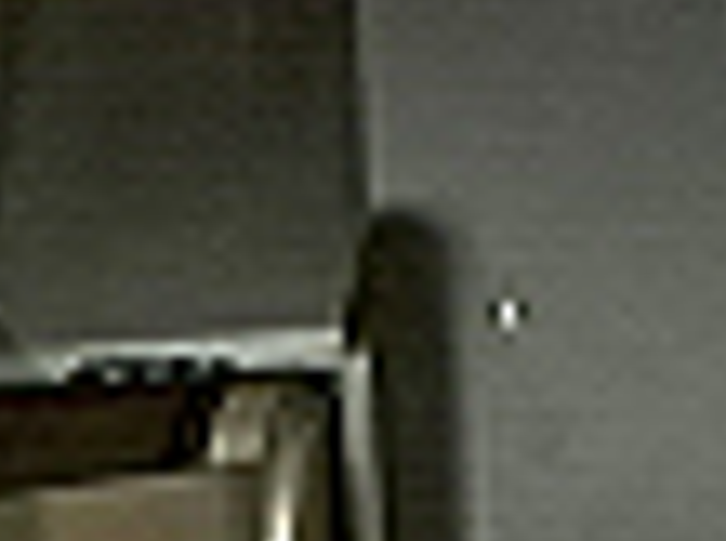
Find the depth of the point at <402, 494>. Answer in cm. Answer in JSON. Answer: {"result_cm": 37.7}
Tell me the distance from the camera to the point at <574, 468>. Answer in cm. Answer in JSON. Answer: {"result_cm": 37.7}
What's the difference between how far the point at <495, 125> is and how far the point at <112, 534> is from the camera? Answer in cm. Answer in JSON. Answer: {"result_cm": 14.2}
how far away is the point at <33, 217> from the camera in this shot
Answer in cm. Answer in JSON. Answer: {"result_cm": 49.2}
